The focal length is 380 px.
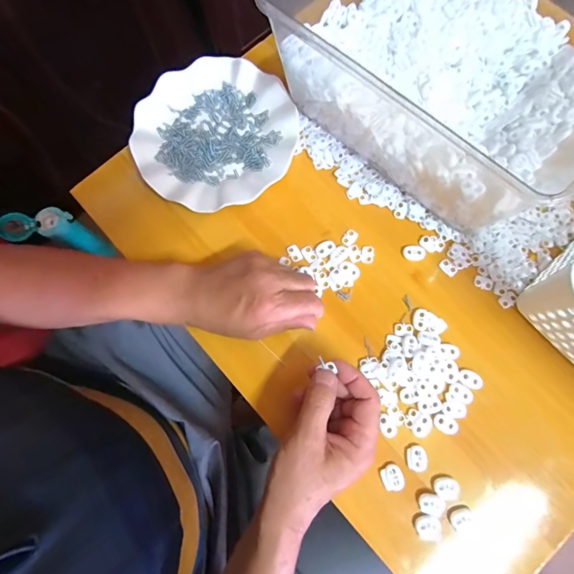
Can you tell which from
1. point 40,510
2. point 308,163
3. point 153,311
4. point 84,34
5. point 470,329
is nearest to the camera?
point 40,510

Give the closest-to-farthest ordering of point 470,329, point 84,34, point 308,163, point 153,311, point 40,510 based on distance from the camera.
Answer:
1. point 40,510
2. point 153,311
3. point 470,329
4. point 308,163
5. point 84,34

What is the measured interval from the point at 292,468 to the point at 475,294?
0.25 metres

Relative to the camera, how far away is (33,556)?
215 mm

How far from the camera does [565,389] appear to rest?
1.228 ft

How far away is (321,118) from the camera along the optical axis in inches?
16.96

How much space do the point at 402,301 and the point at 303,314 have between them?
0.12m

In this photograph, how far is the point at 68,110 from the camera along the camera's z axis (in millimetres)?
709

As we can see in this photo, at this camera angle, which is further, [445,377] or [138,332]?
[138,332]

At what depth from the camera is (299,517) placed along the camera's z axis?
0.29 m

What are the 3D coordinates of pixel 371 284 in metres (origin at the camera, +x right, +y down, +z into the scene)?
(0.089, -0.002, 0.397)

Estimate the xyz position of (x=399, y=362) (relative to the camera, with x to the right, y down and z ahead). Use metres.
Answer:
(0.108, 0.073, 0.365)

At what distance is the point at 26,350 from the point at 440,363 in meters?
0.46

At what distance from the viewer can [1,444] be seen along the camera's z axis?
24.5 centimetres

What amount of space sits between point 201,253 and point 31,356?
233mm

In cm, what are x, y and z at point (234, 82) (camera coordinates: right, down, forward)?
(-6.1, -24.0, 44.3)

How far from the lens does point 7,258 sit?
0.34 metres

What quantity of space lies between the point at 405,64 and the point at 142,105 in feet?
0.96

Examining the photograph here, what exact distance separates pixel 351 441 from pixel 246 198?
0.853 ft

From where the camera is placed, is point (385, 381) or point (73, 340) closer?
point (385, 381)

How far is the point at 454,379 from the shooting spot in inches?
14.54

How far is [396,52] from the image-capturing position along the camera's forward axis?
1.324ft
